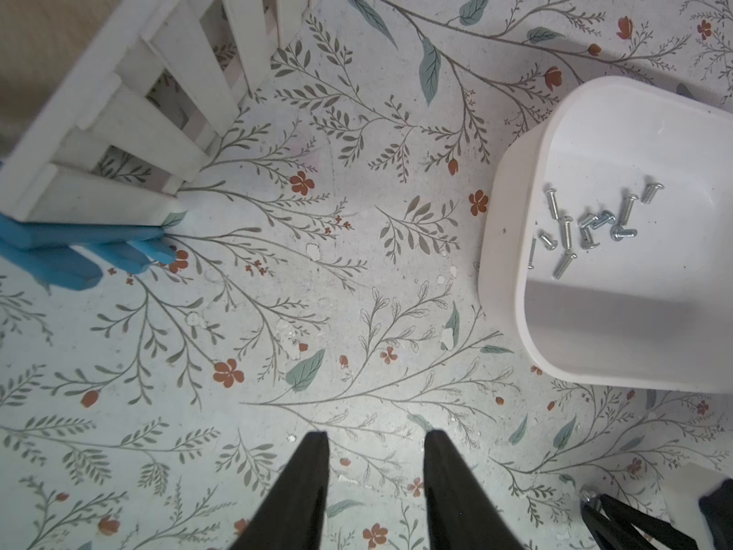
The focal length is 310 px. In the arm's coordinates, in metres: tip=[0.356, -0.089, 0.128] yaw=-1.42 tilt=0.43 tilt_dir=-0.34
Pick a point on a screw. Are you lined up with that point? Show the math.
Screw: pixel (618, 232)
Going straight down, the gripper lands at: (345, 334)
Gap right in the image ≈ 0.217 m
Gap up in the image ≈ 0.067 m
Image right, in the arm's axes = (cos(yaw), sin(yaw)) = (cos(-1.42), sin(-1.42)) = (0.150, -0.989)
Image up, in the arm's axes = (-sin(yaw), cos(yaw)) = (0.989, 0.150)
Move = gap right × image right + gap up × image up = 0.217 × (0.150, -0.989) + 0.067 × (0.989, 0.150) = (0.099, -0.205) m
Goal = tip + move = (0.356, -0.089) + (0.099, -0.205) = (0.455, -0.294) m
Length of the move = √(0.099² + (-0.205)²) = 0.228 m
Lined up (within 0.02 m)? 0.228 ≥ 0.02, so no
